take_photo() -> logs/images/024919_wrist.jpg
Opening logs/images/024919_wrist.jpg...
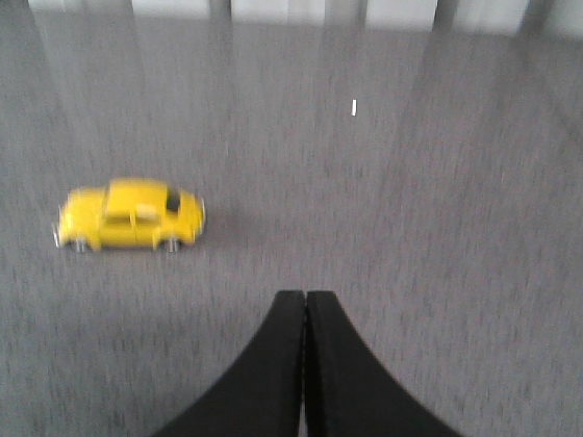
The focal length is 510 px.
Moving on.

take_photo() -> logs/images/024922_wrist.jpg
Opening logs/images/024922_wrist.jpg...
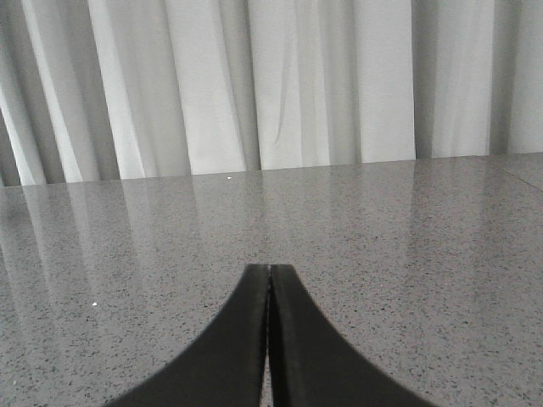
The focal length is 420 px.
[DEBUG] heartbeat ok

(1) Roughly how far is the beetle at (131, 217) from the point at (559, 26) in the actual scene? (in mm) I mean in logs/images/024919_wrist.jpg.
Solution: 651
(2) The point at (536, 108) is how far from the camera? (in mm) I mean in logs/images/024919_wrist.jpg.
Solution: 583
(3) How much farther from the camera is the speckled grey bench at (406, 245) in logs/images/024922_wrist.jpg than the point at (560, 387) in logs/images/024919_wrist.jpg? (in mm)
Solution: 91
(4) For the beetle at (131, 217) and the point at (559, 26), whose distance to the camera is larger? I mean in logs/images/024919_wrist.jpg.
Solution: point at (559, 26)
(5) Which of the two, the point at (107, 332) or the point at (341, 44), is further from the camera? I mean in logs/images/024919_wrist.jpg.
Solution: point at (341, 44)
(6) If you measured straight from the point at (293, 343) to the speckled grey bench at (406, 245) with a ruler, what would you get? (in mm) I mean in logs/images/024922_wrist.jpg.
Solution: 390
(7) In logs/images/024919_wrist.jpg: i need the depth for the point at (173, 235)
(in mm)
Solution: 396
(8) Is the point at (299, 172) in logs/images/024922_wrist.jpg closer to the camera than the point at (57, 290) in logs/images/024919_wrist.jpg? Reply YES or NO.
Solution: NO
